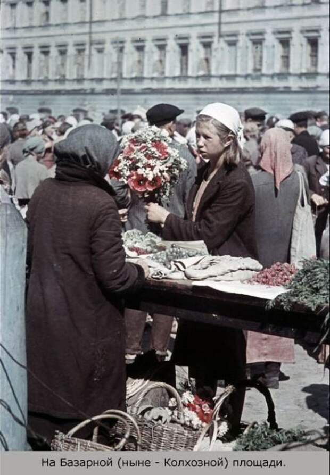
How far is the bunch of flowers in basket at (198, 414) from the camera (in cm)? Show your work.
Endpoints: (168, 404), (227, 425)
Real size ≈ 30.4 cm
Size in pixels = √((227 - 168)² + (425 - 404)²) = 63 px
Focal length ≈ 1060 px
Distance from the camera = focal length · real size / size in pixels = 1060 · 30.4 / 63 = 511.5 cm
